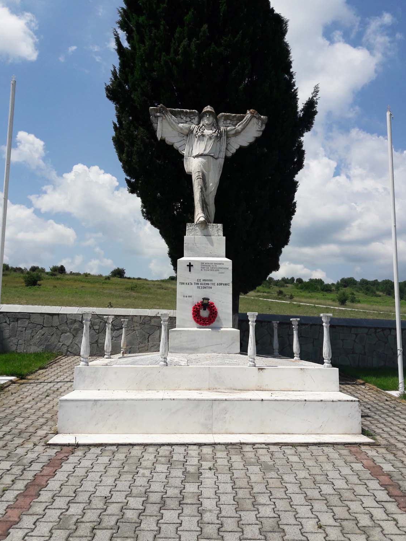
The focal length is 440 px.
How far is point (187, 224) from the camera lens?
7967mm

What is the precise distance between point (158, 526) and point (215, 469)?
1208 millimetres

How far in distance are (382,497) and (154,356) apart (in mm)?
4043

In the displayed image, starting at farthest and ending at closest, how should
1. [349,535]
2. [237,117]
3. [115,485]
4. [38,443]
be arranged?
[237,117]
[38,443]
[115,485]
[349,535]

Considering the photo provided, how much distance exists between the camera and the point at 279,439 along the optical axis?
5098 millimetres

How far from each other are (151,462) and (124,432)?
0.97 meters

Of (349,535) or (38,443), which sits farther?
(38,443)

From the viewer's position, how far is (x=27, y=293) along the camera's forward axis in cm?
1662

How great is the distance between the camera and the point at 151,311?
11.5 meters

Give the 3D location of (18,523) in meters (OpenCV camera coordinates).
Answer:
(-1.29, 1.76, 3.08)

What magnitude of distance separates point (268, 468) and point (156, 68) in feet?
28.8

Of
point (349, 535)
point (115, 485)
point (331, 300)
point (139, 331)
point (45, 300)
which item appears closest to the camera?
point (349, 535)

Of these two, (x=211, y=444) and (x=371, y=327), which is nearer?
(x=211, y=444)

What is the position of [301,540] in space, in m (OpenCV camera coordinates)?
(0.64, 1.77, 2.91)

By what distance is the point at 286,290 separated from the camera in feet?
89.7

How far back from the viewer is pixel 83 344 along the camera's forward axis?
6.00 meters

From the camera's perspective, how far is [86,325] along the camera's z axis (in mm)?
5958

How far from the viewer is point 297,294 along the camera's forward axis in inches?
1002

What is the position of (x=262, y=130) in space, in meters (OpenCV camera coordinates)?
(1.16, -2.73, 8.51)

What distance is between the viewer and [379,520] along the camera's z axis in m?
3.19

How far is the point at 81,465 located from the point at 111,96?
906 cm

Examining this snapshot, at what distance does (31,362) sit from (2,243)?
9.95ft

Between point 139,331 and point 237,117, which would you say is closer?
point 237,117
